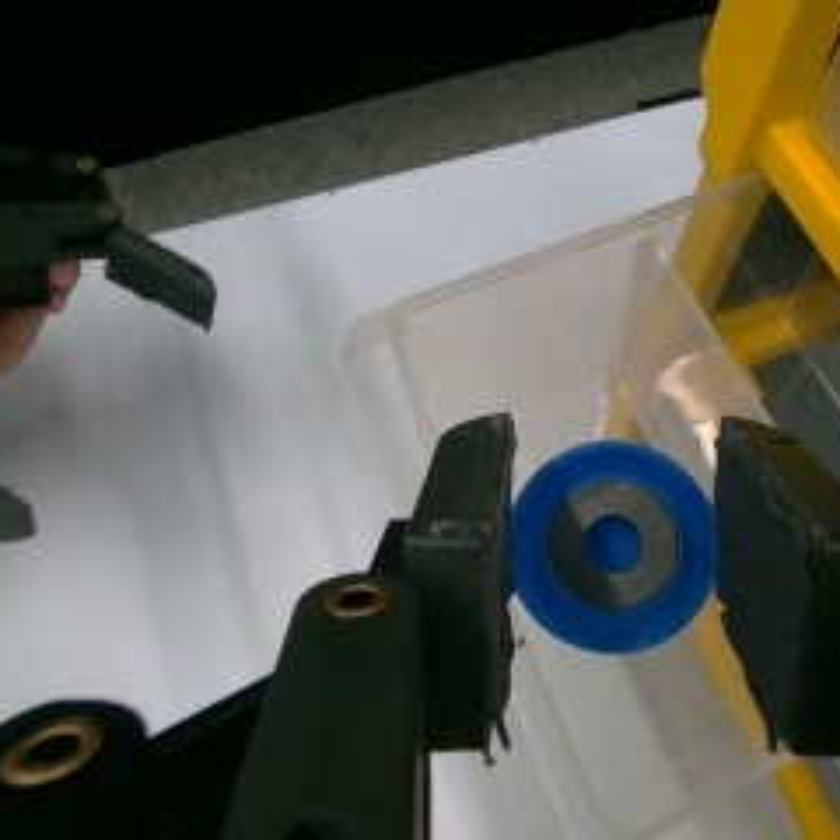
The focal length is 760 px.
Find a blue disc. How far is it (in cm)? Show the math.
Pixel: (614, 509)
Edge pixels: (614, 442), (614, 652)
Apparent size = 652 − 442 = 210 px
Actual size ≈ 2.4 cm
Distance = focal length × actual size ÷ apparent size = 760 × 2.4 ÷ 210 = 8.7 cm
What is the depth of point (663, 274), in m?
0.183
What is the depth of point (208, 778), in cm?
6.2
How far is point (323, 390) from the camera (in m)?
0.382
